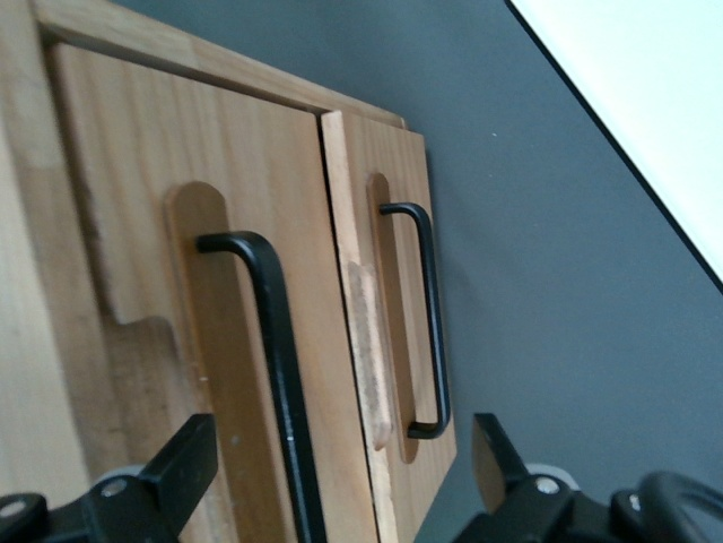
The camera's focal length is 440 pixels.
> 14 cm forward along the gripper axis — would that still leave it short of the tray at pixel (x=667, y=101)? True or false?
true
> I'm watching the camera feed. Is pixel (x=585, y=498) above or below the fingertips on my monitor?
below
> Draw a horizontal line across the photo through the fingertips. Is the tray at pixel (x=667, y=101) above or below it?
above
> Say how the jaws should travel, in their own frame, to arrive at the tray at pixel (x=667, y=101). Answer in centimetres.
right: 23.1; up: 15.7; forward: 18.7
